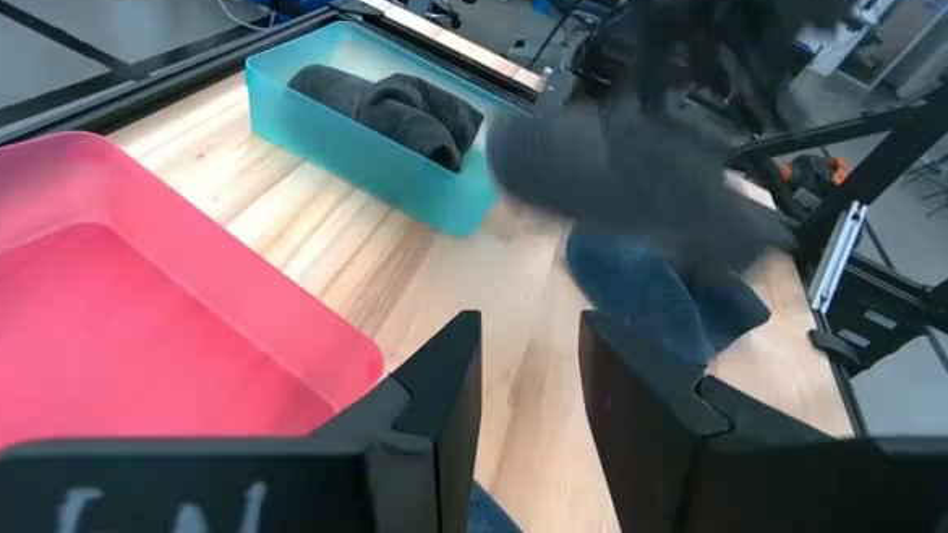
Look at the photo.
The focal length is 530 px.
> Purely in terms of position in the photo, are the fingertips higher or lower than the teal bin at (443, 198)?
Lower.
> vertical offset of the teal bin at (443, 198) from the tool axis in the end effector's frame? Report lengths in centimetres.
Down: 6.4 centimetres.
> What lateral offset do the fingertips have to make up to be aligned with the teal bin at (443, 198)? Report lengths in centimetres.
Left: 4.9 centimetres.
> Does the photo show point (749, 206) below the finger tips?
No.
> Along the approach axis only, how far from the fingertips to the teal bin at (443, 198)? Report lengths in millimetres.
About 356 millimetres.
